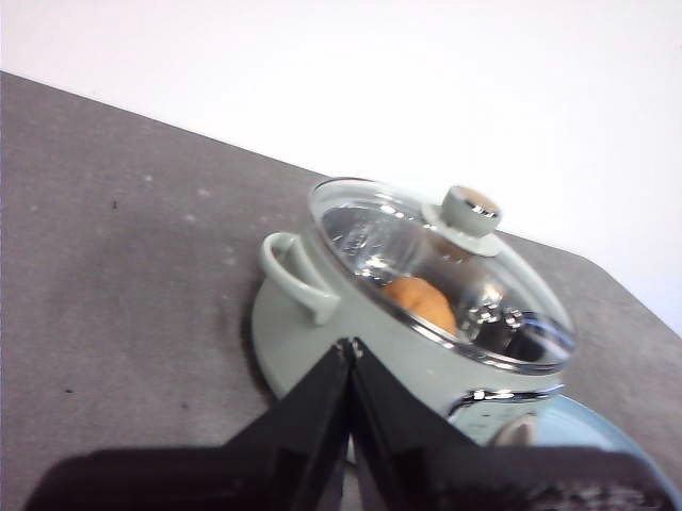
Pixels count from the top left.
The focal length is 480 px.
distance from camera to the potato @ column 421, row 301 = 38.7 centimeters
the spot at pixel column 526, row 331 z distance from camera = 42.5 centimeters
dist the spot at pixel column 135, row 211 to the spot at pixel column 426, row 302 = 32.8 centimeters
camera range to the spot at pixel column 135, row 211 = 51.7 centimeters
